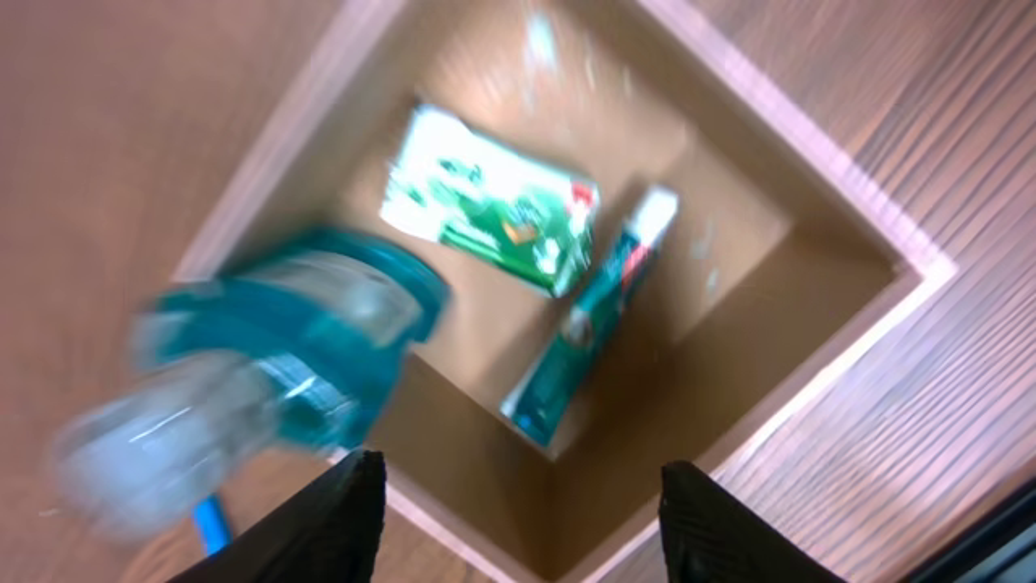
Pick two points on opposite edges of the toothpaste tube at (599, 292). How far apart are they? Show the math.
True size: about 14.6 cm
Opposite edges: (521, 430), (659, 188)
Size in pixels = sqrt((659 - 521)^2 + (430 - 188)^2) = 279 px
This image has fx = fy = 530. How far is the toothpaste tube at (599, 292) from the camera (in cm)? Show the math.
Depth = focal length * true size / size in pixels = 530 * 14.6 / 279 = 27.7 cm
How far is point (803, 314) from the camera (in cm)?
20.4
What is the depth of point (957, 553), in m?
0.30
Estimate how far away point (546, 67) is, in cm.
24.8
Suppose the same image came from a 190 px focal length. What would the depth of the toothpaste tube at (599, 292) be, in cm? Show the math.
Depth = focal length * true size / size in pixels = 190 * 14.6 / 279 = 9.9 cm
